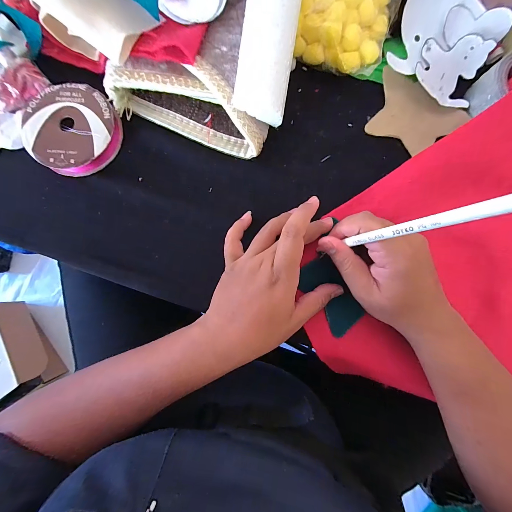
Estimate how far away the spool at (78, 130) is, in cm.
27.6
